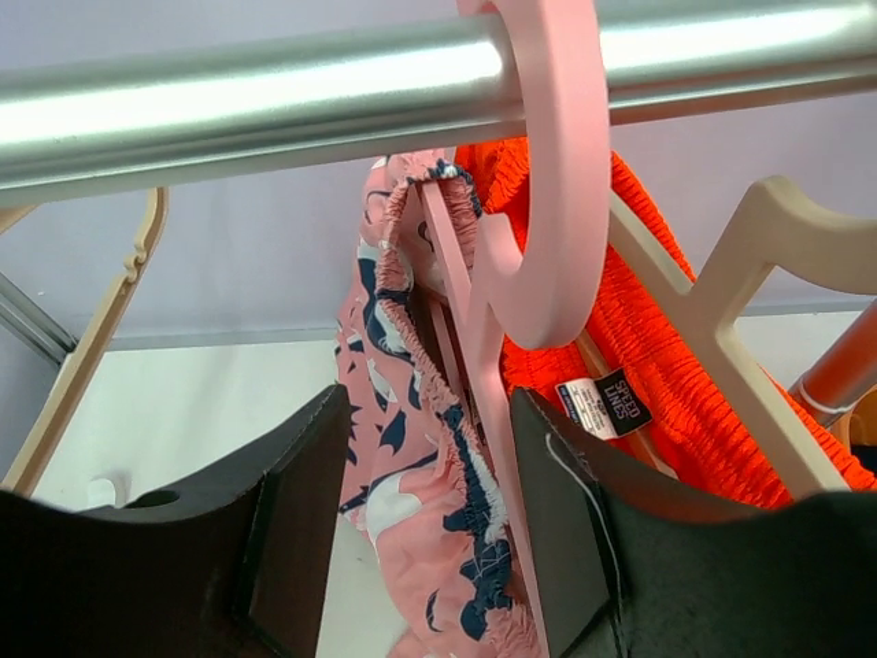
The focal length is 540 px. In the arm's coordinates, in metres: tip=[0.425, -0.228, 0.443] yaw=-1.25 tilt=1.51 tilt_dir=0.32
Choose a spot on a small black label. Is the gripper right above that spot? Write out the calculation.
Small black label: at (628, 414)
Going straight down, the gripper lands at: (449, 633)
Offset right in the picture ≈ 0.084 m
Offset up in the picture ≈ 0.041 m
Picture right, in the arm's axes = (cos(yaw), sin(yaw)) = (cos(-1.25), sin(-1.25)) = (0.315, -0.949)
Picture up, in the arm's axes = (-sin(yaw), cos(yaw)) = (0.949, 0.315)
Move = offset right * picture right + offset up * picture up = 0.084 * (0.315, -0.949) + 0.041 * (0.949, 0.315) = (0.065, -0.067) m
Goal = tip + move = (0.425, -0.228) + (0.065, -0.067) = (0.490, -0.295) m
Length of the move = sqrt(0.065^2 + (-0.067)^2) = 0.093 m
Lined up (within 0.02 m)? 0.093 >= 0.02, so no
